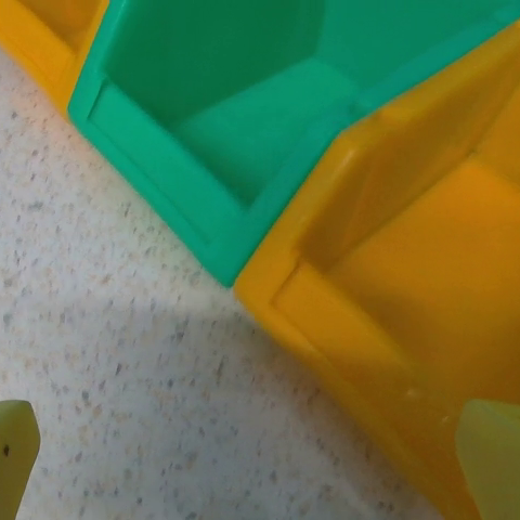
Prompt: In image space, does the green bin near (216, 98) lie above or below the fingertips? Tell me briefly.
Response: The green bin near (216, 98) appears above the fingertips in the 2D image.

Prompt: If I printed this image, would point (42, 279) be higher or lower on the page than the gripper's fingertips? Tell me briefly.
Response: Point (42, 279) is higher in the image.

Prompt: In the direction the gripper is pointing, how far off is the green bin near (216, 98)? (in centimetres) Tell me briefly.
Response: It's 19.2 cm.

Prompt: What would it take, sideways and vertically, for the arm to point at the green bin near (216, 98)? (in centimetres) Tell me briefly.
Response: 1.5 cm to the left and 5.0 cm up, roughly.

